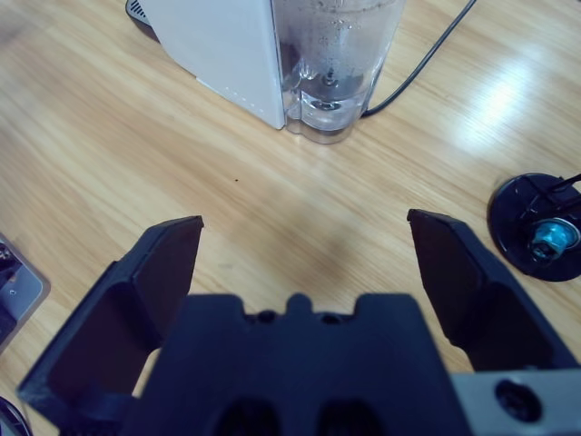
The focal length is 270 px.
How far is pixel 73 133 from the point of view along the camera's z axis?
1.007 ft

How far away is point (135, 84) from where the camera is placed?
0.323m

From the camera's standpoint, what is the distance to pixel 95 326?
64 mm

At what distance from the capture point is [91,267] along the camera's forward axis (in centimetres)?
26.7

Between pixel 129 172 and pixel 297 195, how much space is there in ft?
0.608

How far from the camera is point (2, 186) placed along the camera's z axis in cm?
29.2

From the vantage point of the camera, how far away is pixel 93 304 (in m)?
0.065

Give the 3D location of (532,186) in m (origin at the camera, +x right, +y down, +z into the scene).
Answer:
(0.236, -0.045, 0.268)

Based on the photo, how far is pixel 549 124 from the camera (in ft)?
0.977

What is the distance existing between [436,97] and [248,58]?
0.715ft

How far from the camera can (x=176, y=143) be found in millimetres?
301

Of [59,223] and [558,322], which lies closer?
[558,322]

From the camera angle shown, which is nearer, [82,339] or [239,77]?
[82,339]

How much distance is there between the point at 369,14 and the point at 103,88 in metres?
0.324

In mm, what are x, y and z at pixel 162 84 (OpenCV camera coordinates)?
(-162, -176, 322)

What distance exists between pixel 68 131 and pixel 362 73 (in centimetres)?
33.1

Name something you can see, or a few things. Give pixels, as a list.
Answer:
- black cable [429,54]
